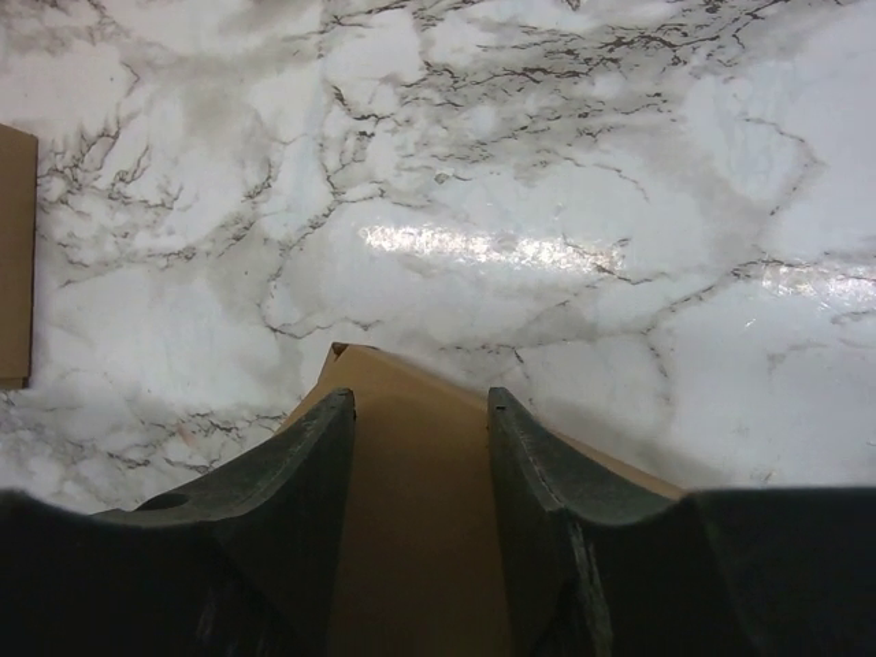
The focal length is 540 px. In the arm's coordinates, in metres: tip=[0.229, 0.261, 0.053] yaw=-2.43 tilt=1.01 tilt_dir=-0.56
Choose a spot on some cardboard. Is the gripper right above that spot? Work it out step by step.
Cardboard: pixel (10, 266)
Where the gripper would land: (462, 396)
Offset right in the image ≈ -0.252 m
Offset up in the image ≈ 0.066 m
Image right, in the arm's axes = (cos(yaw), sin(yaw)) = (cos(-2.43), sin(-2.43)) = (-0.757, -0.653)
Image up, in the arm's axes = (-sin(yaw), cos(yaw)) = (0.653, -0.757)
Move = offset right · image right + offset up · image up = -0.252 · (-0.757, -0.653) + 0.066 · (0.653, -0.757) = (0.234, 0.115) m
Target = tip + move = (0.229, 0.261) + (0.234, 0.115) = (0.463, 0.376) m
Distance to move = √(0.234² + 0.115²) = 0.261 m
Lined up (within 0.02 m)? 0.261 ≥ 0.02, so no
